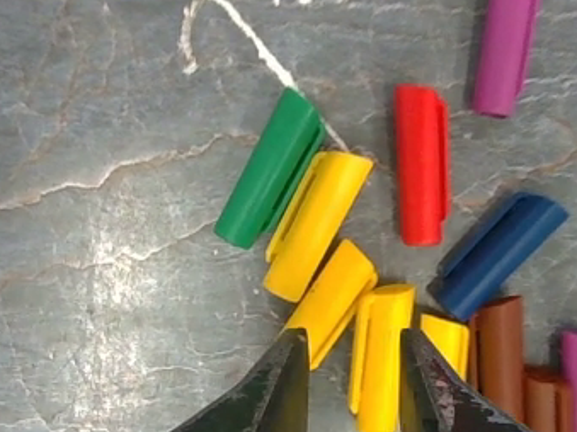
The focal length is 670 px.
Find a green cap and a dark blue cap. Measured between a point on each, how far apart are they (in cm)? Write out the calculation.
Green cap: at (293, 133), depth ≈ 16.7 cm
Dark blue cap: at (519, 225), depth ≈ 17.7 cm
Offset in the image plane ≈ 6.3 cm
Depth offset = 17.7 - 16.7 = 1.0 cm
Distance = √(offset in the image plane² + depth offset²) = √(6.3² + 1.0²) = 6.4 cm
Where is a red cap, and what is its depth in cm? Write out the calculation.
Position in the image: (417, 106)
Opposite edges: (420, 85), (426, 244)
Span in pixels = √((426 - 420)² + (244 - 85)²) = 159 px
True span ≈ 4.1 cm
Distance from the camera = focal length × true span / span in pixels = 670 × 4.1 / 159 = 17.3 cm
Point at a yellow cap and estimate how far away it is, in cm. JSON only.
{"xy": [383, 312], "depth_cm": 17.5}
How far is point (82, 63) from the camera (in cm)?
16.8
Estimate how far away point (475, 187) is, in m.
0.185
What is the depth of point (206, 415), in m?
0.096
